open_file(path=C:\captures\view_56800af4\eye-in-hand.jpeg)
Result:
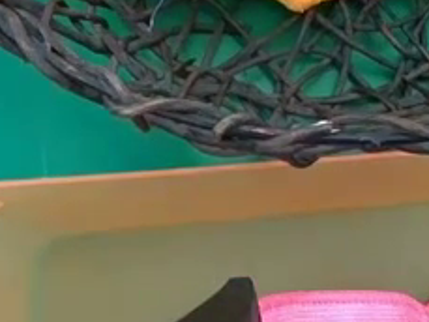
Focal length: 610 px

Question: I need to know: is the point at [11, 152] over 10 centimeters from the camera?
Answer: yes

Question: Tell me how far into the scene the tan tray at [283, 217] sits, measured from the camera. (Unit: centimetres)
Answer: I'd say 27.4 centimeters.

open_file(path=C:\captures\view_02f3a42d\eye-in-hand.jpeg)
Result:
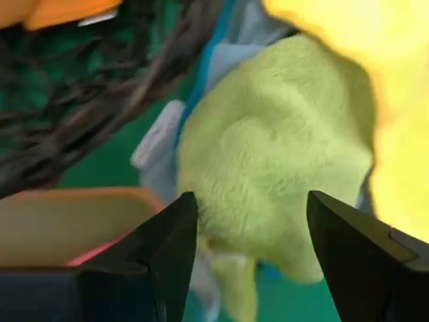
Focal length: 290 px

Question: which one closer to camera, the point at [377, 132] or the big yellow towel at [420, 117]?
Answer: The point at [377, 132] is in front.

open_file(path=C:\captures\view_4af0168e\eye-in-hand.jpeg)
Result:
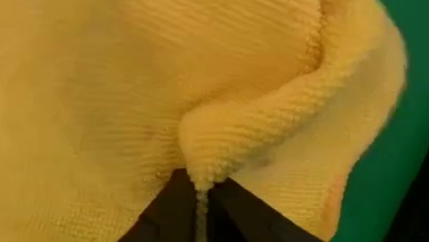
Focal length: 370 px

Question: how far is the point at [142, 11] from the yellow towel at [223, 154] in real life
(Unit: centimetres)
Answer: approx 4.4 centimeters

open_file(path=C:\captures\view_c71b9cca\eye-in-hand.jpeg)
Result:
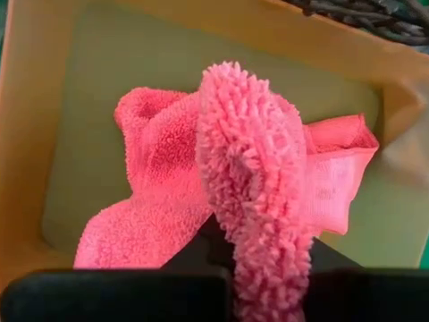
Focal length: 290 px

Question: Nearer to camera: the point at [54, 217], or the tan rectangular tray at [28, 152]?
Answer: That would be the tan rectangular tray at [28, 152].

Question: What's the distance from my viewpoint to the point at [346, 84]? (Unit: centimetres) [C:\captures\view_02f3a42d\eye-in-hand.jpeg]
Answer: The camera is 15.7 centimeters from the point at [346, 84].

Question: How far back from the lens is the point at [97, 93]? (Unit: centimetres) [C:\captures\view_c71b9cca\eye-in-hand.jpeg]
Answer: Roughly 18.9 centimeters from the viewpoint.

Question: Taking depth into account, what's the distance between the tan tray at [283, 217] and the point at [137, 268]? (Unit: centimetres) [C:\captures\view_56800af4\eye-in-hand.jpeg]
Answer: Roughly 6.8 centimeters in a straight line.

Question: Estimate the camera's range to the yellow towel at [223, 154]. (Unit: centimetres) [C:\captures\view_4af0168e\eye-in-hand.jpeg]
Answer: It's about 9.8 centimeters away.

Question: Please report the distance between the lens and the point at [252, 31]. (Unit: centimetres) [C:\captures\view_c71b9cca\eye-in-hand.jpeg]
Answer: Around 18.7 centimeters.

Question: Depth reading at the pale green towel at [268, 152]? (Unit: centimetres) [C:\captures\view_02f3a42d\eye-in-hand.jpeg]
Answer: Estimated at 12.9 centimeters.

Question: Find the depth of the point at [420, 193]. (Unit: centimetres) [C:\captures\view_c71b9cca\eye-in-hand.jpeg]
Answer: 19.8 centimeters from the camera.

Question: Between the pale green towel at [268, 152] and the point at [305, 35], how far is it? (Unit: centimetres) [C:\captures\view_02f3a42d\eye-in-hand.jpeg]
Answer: approx 8.1 centimeters

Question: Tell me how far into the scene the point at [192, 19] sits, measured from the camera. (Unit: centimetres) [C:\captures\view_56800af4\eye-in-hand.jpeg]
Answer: That's 28.8 centimeters.

